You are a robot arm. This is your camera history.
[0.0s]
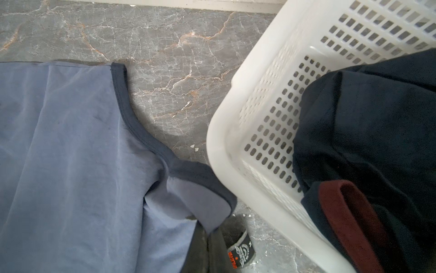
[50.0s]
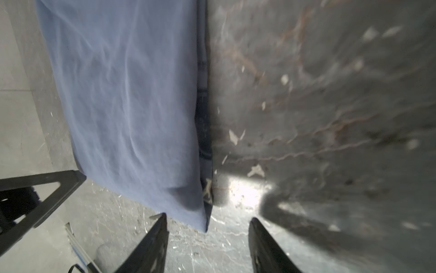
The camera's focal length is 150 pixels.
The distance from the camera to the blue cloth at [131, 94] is 103 mm.
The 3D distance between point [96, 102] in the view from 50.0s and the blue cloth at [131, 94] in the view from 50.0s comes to 63 mm.
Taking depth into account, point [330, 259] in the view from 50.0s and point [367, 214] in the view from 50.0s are 32 mm apart.
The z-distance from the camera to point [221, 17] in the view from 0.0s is 242 mm.
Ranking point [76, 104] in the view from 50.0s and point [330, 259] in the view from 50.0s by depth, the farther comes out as point [76, 104] in the view from 50.0s.
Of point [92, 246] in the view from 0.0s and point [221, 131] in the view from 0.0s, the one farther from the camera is point [92, 246] in the view from 0.0s.
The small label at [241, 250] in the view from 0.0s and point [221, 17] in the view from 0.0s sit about 317 mm from each other.
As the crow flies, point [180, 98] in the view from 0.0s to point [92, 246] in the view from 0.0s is 199 mm.
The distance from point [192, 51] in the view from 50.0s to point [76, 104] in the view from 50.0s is 155 mm.
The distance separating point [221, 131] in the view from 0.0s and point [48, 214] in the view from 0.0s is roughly 236 mm.
